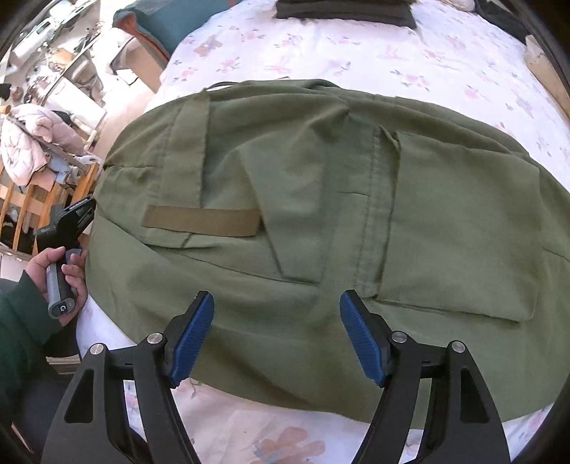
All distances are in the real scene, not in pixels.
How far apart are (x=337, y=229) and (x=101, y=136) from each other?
7.692 feet

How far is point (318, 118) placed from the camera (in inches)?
6.13

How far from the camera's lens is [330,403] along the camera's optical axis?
0.382 feet

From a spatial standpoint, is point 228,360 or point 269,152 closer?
point 228,360

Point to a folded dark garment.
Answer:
[345,15]

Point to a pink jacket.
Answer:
(21,152)

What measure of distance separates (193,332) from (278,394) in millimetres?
94

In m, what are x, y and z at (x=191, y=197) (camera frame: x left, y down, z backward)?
(0.074, -0.035, -0.180)

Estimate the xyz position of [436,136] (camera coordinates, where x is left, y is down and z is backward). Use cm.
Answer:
(-14.1, -8.9, -14.0)

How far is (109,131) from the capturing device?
1.37 metres

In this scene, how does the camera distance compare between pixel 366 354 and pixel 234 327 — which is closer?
pixel 366 354

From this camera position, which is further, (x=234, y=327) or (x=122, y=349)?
(x=234, y=327)

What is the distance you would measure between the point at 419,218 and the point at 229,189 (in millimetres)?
150

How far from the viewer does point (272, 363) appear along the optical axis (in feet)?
0.42

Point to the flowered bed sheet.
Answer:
[320,49]

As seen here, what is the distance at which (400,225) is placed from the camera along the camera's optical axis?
5.41 inches

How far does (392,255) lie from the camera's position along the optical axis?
13.5 centimetres

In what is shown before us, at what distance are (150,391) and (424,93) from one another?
326mm

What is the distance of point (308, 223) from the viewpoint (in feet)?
0.50

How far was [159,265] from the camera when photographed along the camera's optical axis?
0.17m
